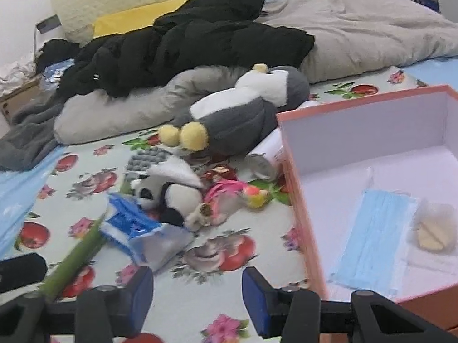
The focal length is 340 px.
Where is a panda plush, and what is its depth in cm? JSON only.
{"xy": [169, 189], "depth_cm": 52.0}
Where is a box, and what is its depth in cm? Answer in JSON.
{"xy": [426, 143], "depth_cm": 47.4}
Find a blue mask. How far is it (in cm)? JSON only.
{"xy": [371, 262], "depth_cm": 36.7}
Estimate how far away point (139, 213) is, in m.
0.491
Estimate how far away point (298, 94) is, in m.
0.616
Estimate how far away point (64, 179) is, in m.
0.751
